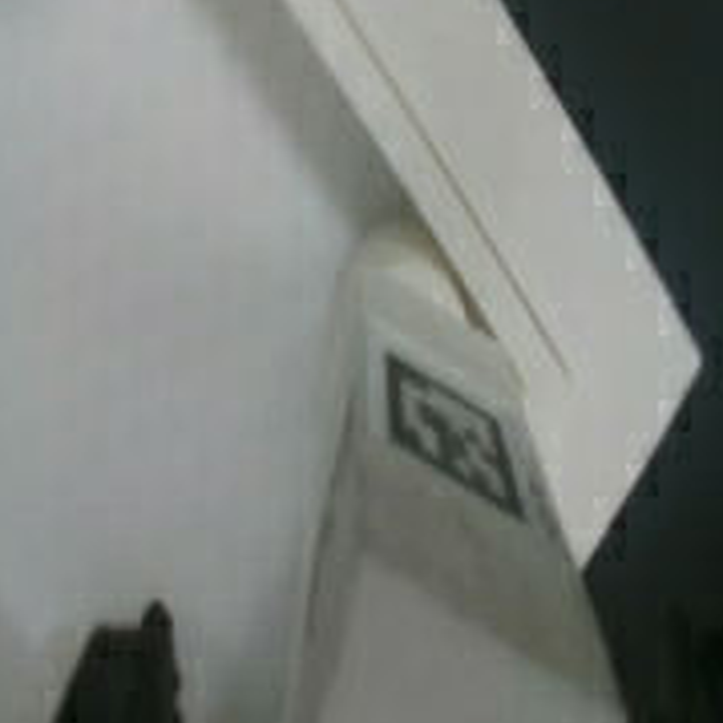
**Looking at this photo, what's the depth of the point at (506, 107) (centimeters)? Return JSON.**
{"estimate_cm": 12.7}

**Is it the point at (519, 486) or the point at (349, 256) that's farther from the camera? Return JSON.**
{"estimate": "point at (349, 256)"}

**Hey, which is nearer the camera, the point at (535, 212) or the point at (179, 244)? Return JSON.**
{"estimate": "point at (535, 212)"}

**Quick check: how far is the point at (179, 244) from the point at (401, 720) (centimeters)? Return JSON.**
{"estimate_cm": 10.7}

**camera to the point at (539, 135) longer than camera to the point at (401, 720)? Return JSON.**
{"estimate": true}

